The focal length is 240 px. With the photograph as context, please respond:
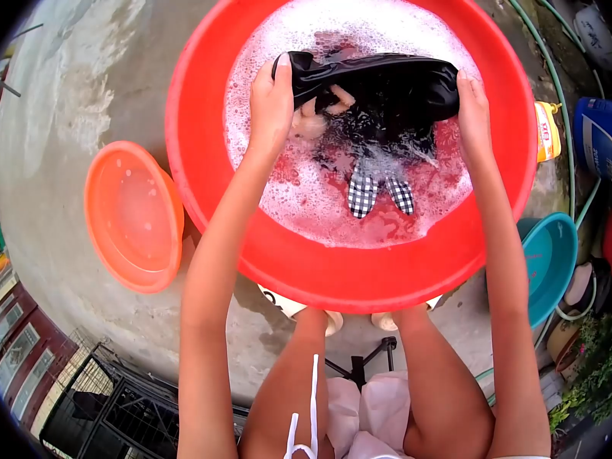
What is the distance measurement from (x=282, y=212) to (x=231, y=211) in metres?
0.200

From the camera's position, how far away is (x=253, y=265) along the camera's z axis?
341 millimetres

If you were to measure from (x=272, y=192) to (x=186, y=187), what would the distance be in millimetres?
158

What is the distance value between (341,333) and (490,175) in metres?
0.525

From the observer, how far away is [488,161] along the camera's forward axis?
0.671 ft

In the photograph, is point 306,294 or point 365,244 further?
point 365,244

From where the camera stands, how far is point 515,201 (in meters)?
0.264

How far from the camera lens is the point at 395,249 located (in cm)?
42.1

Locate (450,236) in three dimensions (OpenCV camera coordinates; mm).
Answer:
(261, 13, 368)

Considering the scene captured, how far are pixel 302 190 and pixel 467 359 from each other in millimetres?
802

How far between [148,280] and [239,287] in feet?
0.799

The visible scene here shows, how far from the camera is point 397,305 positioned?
0.330 m

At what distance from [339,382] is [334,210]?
316mm

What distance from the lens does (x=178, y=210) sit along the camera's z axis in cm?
39.8

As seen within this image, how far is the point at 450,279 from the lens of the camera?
31.3 cm

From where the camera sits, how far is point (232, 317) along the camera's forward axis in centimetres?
60.8

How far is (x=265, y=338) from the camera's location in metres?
0.620

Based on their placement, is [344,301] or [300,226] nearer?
[344,301]

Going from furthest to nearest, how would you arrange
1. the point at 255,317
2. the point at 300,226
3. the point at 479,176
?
the point at 255,317 → the point at 300,226 → the point at 479,176

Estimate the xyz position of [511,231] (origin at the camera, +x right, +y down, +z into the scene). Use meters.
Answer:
(0.251, 0.003, 0.206)

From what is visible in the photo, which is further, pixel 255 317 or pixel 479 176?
pixel 255 317

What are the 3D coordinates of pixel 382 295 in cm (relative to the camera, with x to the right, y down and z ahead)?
(11.9, 10.3, 34.4)

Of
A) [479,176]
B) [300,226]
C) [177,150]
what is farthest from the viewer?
[300,226]
